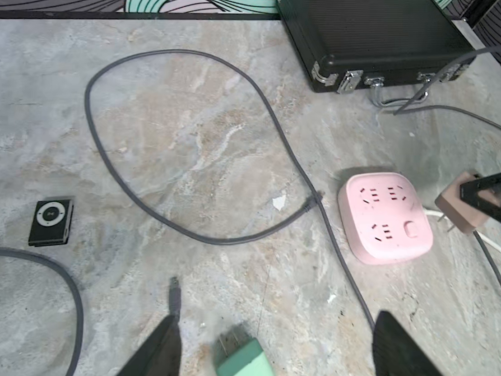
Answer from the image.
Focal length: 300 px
With the gripper at the image centre, which of its sides is less likely to bump the pink power strip, left or right?
Answer:
left
Which image half, right or left, should the arm drop a lid in so it is on the other side from the pink power strip?
Answer:
left
